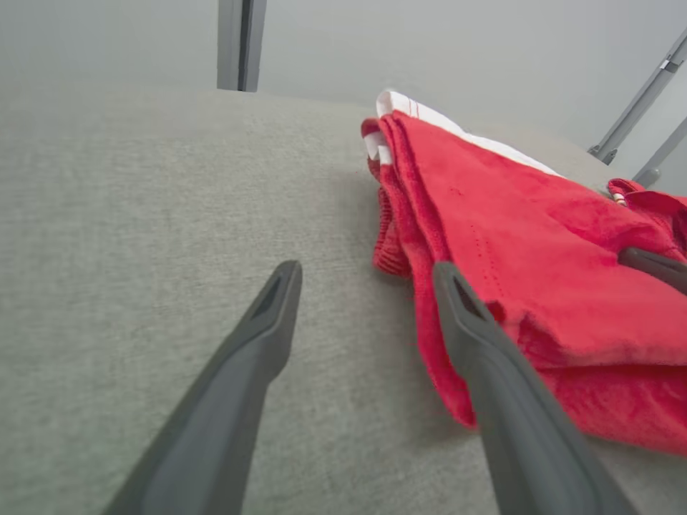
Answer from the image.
From the lens, the garment located at (x=552, y=258) is about 0.14 m away.
From the viewpoint of this photo, pixel (x=50, y=270) is 0.13 m away.
In this photo, of pixel (x=127, y=264) and pixel (x=611, y=159), the more distant one is pixel (x=611, y=159).
The depth of pixel (x=625, y=235) is 0.17 m.
Measured in 3D, the distance from the garment located at (x=552, y=258) to pixel (x=504, y=386) is 0.10 m.
